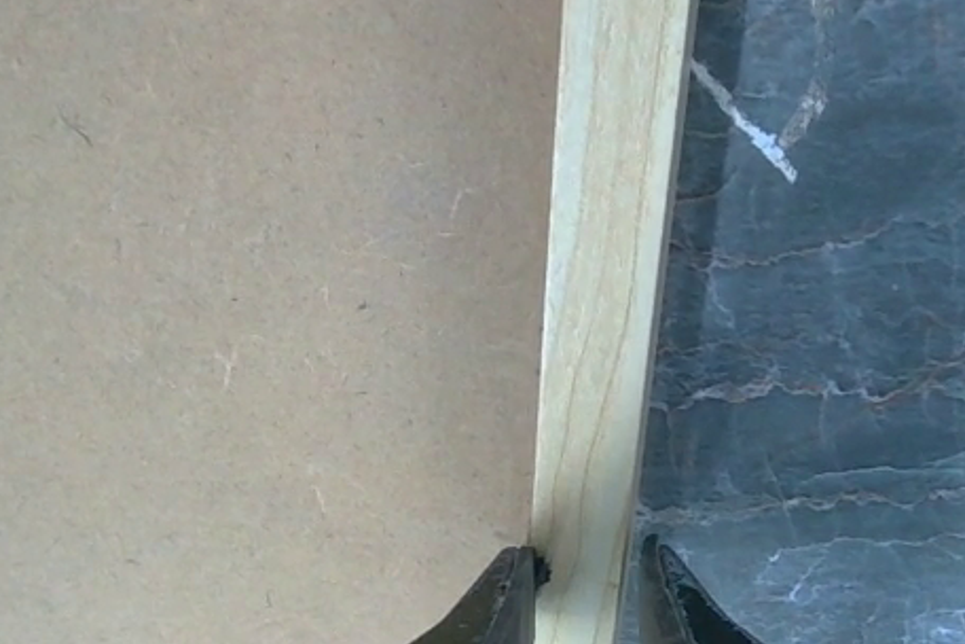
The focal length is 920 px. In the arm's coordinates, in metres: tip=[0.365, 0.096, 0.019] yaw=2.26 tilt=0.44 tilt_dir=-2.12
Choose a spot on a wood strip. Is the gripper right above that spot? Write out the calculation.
Wood strip: pixel (610, 255)
Where the gripper would land: (586, 563)
Gap right in the image ~ 0.004 m
Gap up in the image ~ 0.051 m
Image right, in the arm's axes = (cos(yaw), sin(yaw)) = (cos(2.26), sin(2.26)) = (-0.636, 0.772)
Image up, in the arm's axes = (-sin(yaw), cos(yaw)) = (-0.772, -0.636)
Move = gap right * image right + gap up * image up = 0.004 * (-0.636, 0.772) + 0.051 * (-0.772, -0.636) = (-0.042, -0.029) m
Goal = tip + move = (0.365, 0.096) + (-0.042, -0.029) = (0.323, 0.067) m
Distance to move = sqrt((-0.042)**2 + (-0.029)**2) = 0.051 m
Lined up (within 0.02 m)? 0.051 >= 0.02, so no
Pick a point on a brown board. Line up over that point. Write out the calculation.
Brown board: pixel (123, 191)
Where the gripper would land: (586, 563)
Gap right in the image ~ -0.072 m
Gap up in the image ~ 0.056 m
Image right, in the arm's axes = (cos(yaw), sin(yaw)) = (cos(2.26), sin(2.26)) = (-0.636, 0.772)
Image up, in the arm's axes = (-sin(yaw), cos(yaw)) = (-0.772, -0.636)
Move = gap right * image right + gap up * image up = -0.072 * (-0.636, 0.772) + 0.056 * (-0.772, -0.636) = (0.003, -0.091) m
Goal = tip + move = (0.365, 0.096) + (0.003, -0.091) = (0.368, 0.005) m
Distance to move = sqrt(0.003**2 + (-0.091)**2) = 0.091 m
Lined up before moving (within 0.02 m)? 0.091 >= 0.02, so no
